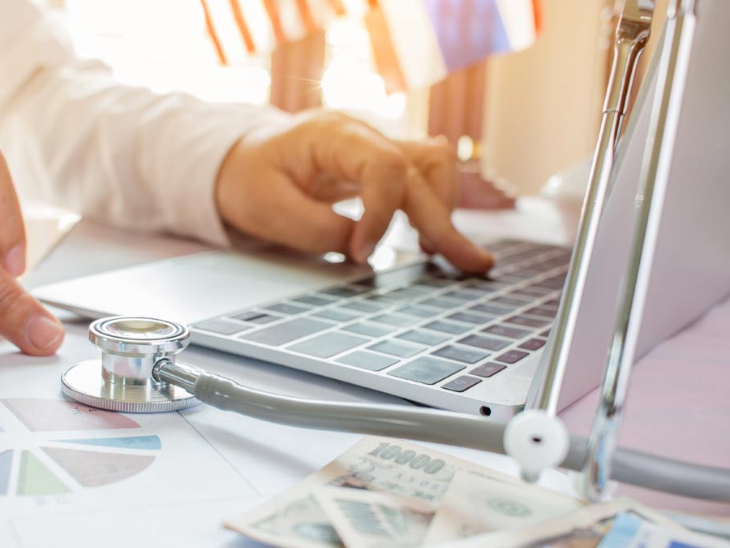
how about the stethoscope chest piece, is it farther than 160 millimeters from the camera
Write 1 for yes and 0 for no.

1

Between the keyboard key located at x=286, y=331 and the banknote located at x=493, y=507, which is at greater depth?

the keyboard key

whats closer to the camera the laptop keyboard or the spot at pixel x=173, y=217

the laptop keyboard

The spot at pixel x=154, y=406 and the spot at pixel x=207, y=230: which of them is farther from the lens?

the spot at pixel x=207, y=230

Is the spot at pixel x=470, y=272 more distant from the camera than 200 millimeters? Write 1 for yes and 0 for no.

1

